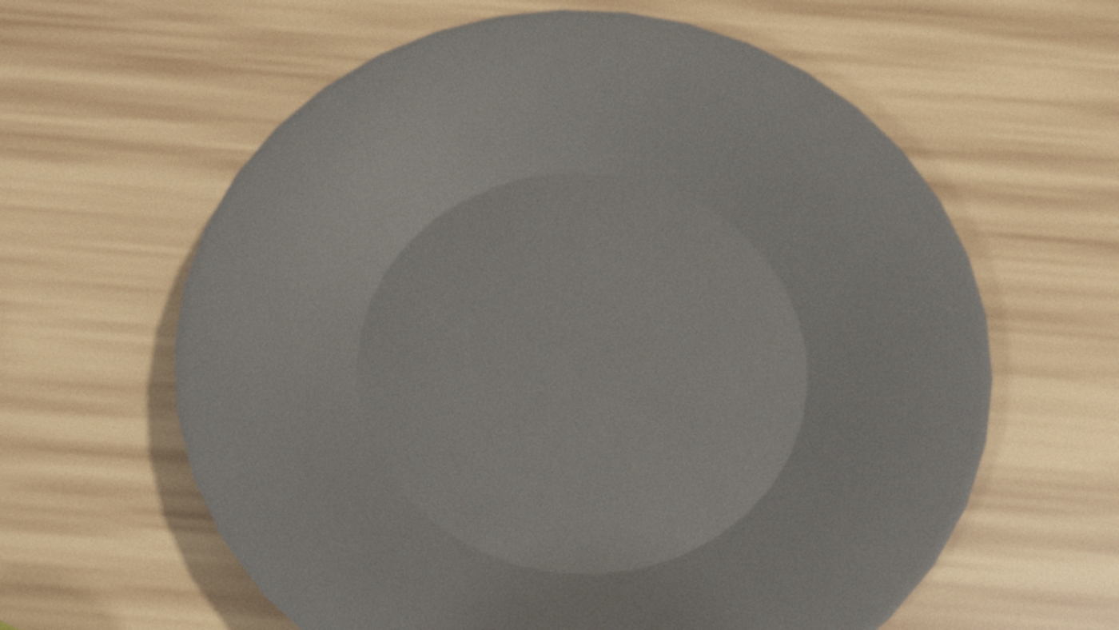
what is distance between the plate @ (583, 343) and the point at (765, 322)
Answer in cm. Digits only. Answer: 4.9
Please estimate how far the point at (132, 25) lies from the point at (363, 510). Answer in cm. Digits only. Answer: 17.2
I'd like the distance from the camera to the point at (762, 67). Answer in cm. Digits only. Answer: 48.7
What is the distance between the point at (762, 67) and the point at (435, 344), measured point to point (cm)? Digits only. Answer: 12.0
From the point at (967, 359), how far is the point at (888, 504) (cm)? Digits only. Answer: 4.4
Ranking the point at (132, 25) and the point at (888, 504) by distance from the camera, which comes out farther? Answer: point at (132, 25)
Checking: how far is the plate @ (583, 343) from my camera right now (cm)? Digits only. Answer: 46.2
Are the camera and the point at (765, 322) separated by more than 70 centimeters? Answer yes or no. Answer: no
